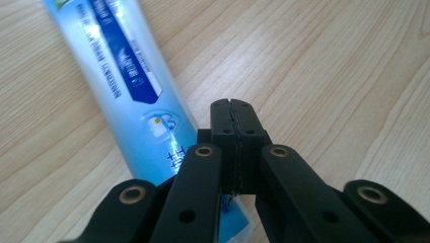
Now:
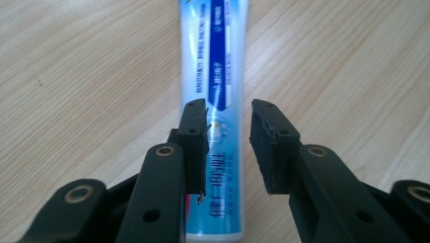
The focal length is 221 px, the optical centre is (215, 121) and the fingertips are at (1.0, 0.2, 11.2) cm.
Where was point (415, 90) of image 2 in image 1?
[377, 90]
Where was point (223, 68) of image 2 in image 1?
[133, 57]
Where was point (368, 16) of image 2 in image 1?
[322, 10]
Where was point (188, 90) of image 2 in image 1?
[104, 100]
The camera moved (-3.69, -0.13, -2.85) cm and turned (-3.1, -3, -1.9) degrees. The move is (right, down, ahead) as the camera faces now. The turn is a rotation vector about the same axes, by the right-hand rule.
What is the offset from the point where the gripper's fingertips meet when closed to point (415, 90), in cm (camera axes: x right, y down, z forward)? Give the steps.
In image 1: (377, 90)
Lens distortion: small
Without the rotation = (377, 90) rotated by (3.1, 3, 1.9) degrees = (398, 82)
Shift in x = 398 - 415 = -17 px
Pixels from centre = 398 - 215 = 183 px
Depth = (focal length * move right - pixels from centre * move ahead) / shift = (221 * (-3.69) - 183 * (-2.85)) / (-17) = (-815.49 - (-521.55)) / (-17) = -293.94 / (-17) = 17.3 cm
Right of the camera: about 15.9 cm
Down from the camera: about -2.5 cm
Offset = (right, down, depth) - fingertips = (15.9, -2.5, 17.3) - (1.0, 0.2, 11.2) = (14.9, -2.7, 6.1) cm
Would the fingertips close on that exact spot? no
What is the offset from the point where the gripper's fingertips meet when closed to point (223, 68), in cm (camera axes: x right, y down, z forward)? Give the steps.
In image 1: (133, 57)
Lens distortion: small
Without the rotation = (133, 57) rotated by (3.1, 3, 1.9) degrees = (147, 43)
Shift in x = 147 - 223 = -76 px
Pixels from centre = 147 - 215 = -68 px
Depth = (focal length * move right - pixels from centre * move ahead) / shift = (221 * (-3.69) - (-68) * (-2.85)) / (-76) = (-815.49 - 193.8) / (-76) = -1009.29 / (-76) = 13.3 cm
Right of the camera = (x - centre x) * depth / focal length = (223 - 215) * 13.3 / 221 = 0.5 cm
Down from the camera = (y - centre y) * depth / focal length = (68 - 121) * 13.3 / 221 = -3.2 cm
Offset = (right, down, depth) - fingertips = (0.5, -3.2, 13.3) - (1.0, 0.2, 11.2) = (-0.5, -3.4, 2.1) cm
Would the fingertips close on that exact spot? no
